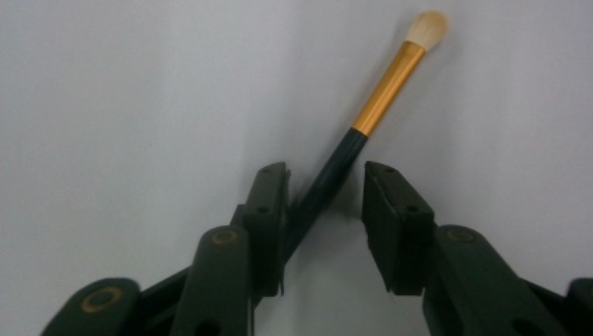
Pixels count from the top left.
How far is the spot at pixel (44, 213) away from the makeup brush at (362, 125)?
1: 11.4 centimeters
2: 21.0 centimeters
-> 1: 11.4 centimeters
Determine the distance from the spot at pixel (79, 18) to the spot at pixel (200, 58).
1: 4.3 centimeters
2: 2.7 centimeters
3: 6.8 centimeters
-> 1: 4.3 centimeters
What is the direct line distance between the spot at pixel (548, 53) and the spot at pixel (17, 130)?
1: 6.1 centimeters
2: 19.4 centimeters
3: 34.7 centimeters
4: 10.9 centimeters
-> 2: 19.4 centimeters
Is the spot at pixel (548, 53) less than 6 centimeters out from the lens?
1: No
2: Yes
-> 1: No
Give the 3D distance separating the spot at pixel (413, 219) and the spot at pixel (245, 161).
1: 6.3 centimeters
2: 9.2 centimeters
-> 1: 6.3 centimeters
